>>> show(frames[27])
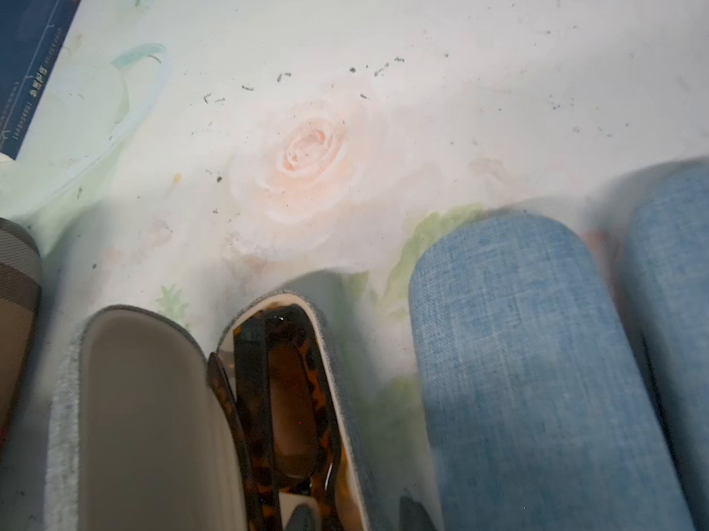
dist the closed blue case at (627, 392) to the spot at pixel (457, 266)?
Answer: 0.057m
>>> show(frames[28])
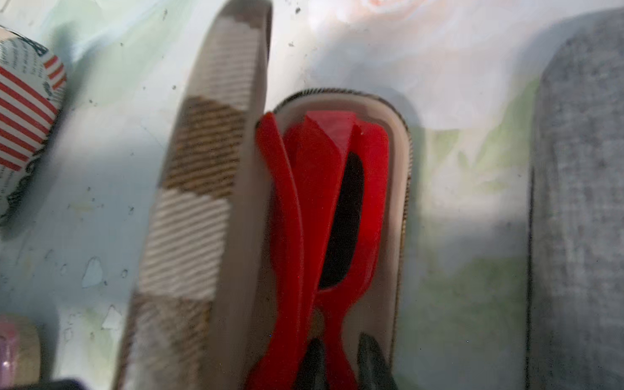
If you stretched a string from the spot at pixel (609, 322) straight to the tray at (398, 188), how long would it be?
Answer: 0.064m
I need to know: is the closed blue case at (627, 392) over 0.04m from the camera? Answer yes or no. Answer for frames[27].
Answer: yes
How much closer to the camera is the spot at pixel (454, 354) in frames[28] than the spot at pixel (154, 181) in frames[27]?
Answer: 0.144m
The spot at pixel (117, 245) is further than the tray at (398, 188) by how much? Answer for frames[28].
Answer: 0.089m
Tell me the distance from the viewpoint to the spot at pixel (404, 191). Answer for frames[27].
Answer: 0.185m
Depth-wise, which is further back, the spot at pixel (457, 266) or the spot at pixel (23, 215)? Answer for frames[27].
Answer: the spot at pixel (23, 215)
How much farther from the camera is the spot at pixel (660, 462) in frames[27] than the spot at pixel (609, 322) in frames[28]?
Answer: 0.035m
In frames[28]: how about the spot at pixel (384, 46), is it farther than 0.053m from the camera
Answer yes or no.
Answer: yes
